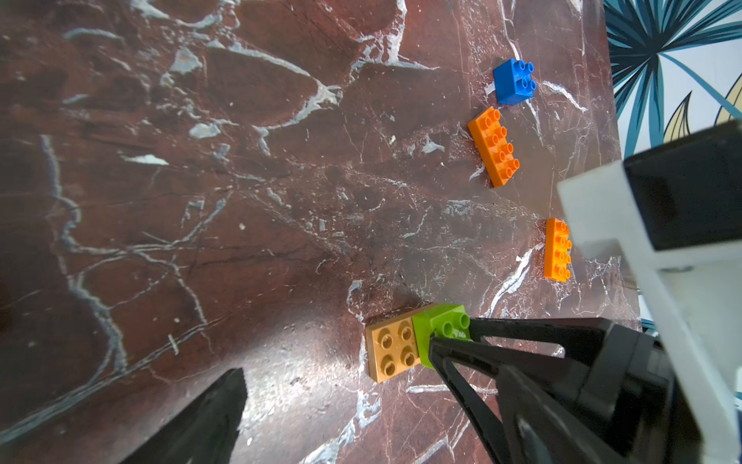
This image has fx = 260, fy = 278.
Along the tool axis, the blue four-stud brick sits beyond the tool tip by 0.219 m.
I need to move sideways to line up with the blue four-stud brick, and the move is 0.138 m to the right.
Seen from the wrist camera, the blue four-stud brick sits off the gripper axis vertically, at 0.095 m up.
